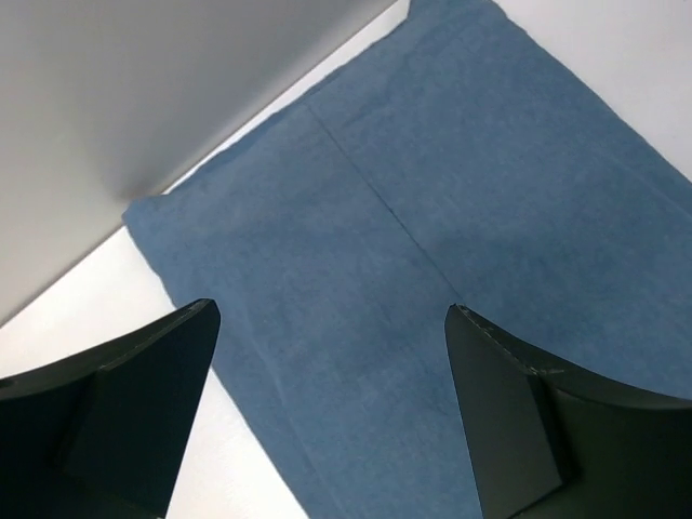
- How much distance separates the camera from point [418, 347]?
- 294 millimeters
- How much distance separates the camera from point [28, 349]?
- 491 millimeters
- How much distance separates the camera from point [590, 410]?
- 60 millimeters
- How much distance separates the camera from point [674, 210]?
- 282 millimeters
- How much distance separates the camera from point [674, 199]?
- 287 millimeters
